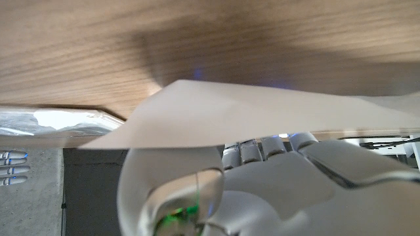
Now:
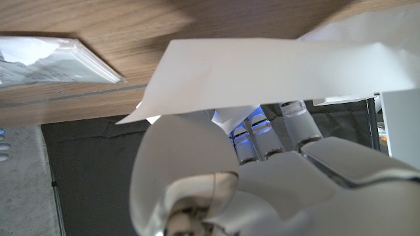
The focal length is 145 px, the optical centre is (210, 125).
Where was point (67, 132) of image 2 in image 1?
[84, 156]
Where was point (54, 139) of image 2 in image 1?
[72, 161]
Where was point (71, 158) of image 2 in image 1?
[83, 182]
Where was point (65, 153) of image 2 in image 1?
[80, 175]
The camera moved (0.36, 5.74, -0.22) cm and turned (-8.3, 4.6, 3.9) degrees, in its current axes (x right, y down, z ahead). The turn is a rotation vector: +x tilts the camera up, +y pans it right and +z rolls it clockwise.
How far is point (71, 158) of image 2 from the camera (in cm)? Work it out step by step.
In image 1: (83, 182)
Lens distortion: small, but non-square pixels can throw off triangulation
Depth ≈ 79.1 cm
